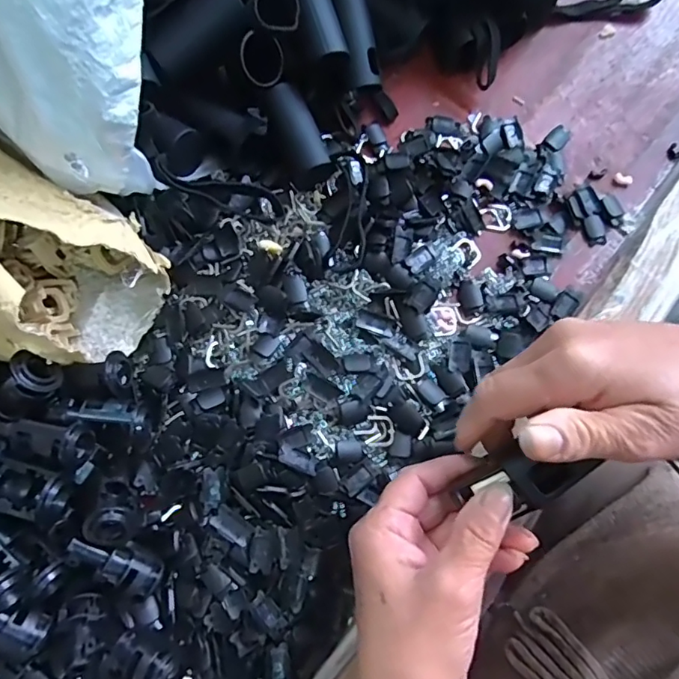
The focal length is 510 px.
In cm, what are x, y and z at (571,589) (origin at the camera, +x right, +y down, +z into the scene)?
(15.2, 16.4, 33.0)

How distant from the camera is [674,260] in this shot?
33.0 cm

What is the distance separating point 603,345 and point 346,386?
0.482 ft

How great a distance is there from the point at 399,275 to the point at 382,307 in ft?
0.076

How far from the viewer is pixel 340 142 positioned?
1.160ft

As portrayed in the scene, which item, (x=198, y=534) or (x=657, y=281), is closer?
(x=198, y=534)

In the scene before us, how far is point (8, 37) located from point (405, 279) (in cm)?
22.9

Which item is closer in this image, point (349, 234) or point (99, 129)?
point (99, 129)

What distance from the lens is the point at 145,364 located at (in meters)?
0.316

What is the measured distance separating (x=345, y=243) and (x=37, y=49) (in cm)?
18.5

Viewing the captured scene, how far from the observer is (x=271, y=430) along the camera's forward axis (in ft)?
0.982

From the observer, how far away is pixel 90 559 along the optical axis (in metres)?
0.261

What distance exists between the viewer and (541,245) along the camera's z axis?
0.344 metres

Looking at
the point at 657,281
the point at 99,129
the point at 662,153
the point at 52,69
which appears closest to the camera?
the point at 52,69

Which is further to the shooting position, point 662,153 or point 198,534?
point 662,153

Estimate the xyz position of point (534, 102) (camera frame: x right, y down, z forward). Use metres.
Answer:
(0.140, -0.171, 0.373)

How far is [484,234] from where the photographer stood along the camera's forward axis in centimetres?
34.6

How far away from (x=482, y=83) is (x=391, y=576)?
324 mm

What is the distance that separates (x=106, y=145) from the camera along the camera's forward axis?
25.9cm

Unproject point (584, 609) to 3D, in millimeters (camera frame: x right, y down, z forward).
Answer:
(151, 167, 312)

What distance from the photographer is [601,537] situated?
14.82 inches

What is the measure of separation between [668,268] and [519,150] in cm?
12.4

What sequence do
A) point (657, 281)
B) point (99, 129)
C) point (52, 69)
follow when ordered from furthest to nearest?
point (657, 281), point (99, 129), point (52, 69)
